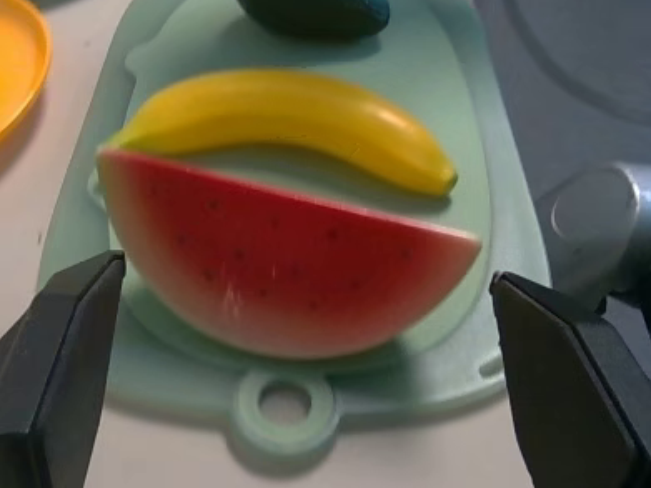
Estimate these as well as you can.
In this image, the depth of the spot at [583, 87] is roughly 172 cm.
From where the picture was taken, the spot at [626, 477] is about 8 cm away.
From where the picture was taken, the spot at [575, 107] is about 168 cm away.
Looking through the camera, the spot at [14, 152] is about 33 cm away.
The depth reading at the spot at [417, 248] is 21 cm.
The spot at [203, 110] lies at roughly 31 cm from the camera.
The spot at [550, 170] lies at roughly 154 cm from the camera.
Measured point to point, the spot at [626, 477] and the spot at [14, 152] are 32 cm apart.
